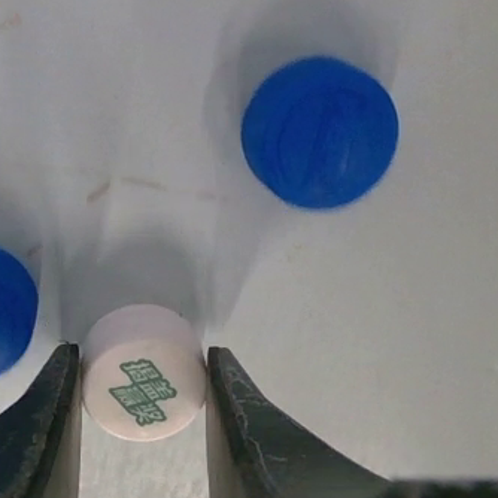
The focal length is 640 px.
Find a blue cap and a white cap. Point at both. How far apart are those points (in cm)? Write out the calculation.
Blue cap: at (321, 117), depth ≈ 12.7 cm
White cap: at (145, 382), depth ≈ 13.7 cm
Difference across the image ≈ 6.5 cm
Depth difference = 13.7 - 12.7 = 1.0 cm
Straight-line distance = √(difference across the image² + depth difference²) = √(6.5² + 1.0²) = 6.6 cm
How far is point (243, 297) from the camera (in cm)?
15.4
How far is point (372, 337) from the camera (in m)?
0.16
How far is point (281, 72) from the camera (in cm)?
12.8
